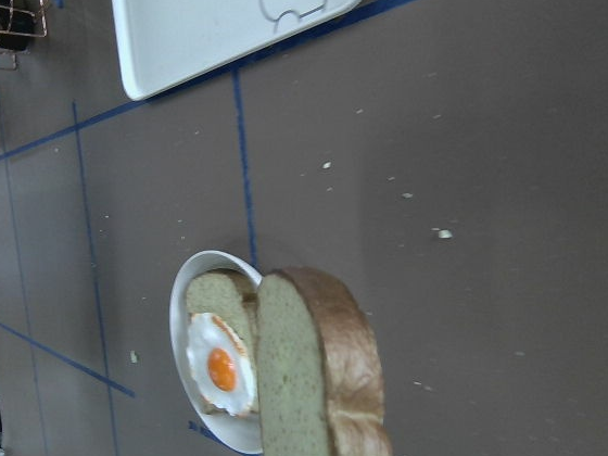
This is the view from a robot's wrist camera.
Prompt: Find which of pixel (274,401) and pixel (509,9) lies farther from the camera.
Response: pixel (509,9)

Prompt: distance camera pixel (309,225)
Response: 424 mm

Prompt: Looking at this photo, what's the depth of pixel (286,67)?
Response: 423 mm

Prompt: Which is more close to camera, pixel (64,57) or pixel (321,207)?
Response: pixel (321,207)

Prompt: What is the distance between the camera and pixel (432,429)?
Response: 358 mm

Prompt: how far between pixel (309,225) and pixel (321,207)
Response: 21 mm

